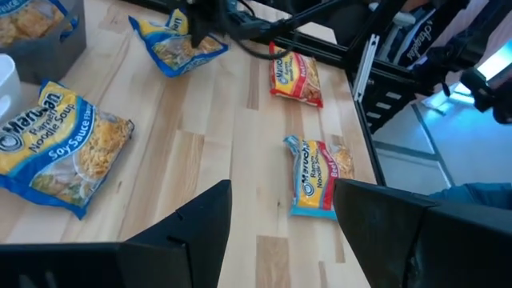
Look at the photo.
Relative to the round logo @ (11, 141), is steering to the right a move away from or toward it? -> away from
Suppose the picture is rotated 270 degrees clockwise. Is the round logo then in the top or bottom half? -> bottom
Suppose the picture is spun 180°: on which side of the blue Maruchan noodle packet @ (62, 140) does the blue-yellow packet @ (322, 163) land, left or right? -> left
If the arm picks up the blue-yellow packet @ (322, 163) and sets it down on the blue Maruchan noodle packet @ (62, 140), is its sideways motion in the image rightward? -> no
